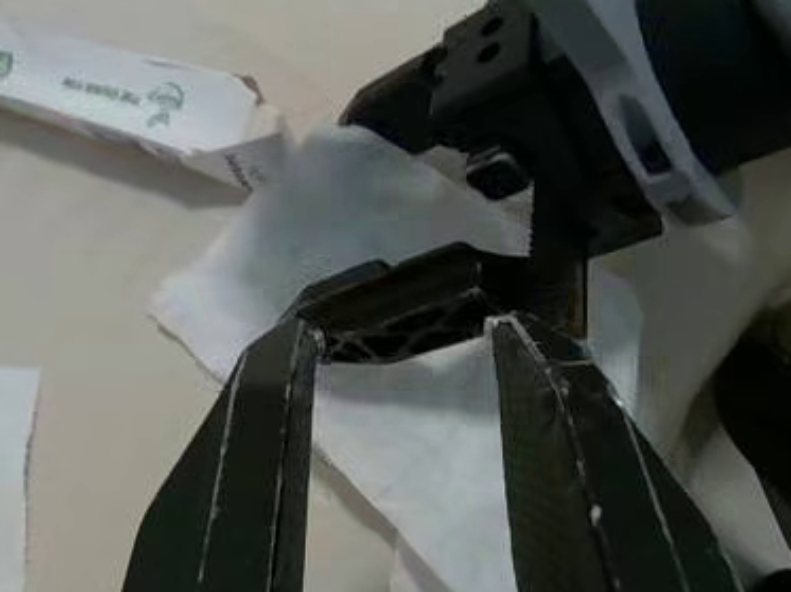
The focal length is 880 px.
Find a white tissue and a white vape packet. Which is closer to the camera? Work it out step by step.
White tissue: pixel (408, 433), depth ≈ 23.5 cm
White vape packet: pixel (200, 117), depth ≈ 28.7 cm
Compare the depths: 23.5 < 28.7
Closer to the camera: white tissue
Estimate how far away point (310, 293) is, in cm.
24.5
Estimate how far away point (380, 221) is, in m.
0.277
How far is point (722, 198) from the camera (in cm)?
19.2
